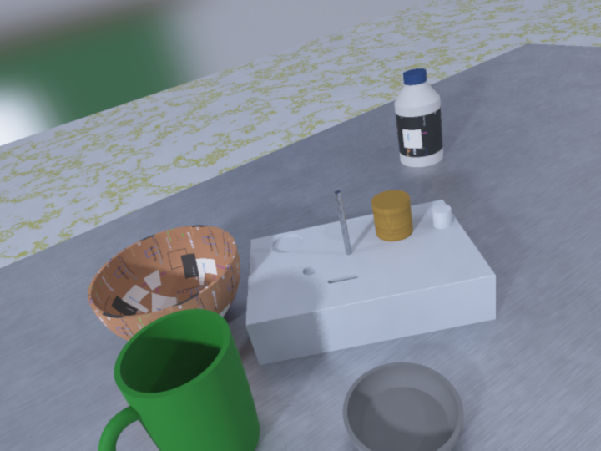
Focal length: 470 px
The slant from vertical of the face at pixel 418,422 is 90 deg.
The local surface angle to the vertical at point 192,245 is 13 deg.
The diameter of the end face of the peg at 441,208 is 0.017m.
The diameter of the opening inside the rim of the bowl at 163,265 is 0.133m.
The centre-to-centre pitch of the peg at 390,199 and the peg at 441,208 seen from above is 0.045m.
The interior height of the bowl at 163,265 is 0.068m.
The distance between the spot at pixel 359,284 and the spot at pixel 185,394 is 0.175m.
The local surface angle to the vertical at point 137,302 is 38 deg.
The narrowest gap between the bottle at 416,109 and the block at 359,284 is 0.178m.
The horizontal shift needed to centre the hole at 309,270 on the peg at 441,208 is 0.134m.
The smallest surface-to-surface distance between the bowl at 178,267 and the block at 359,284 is 0.008m.
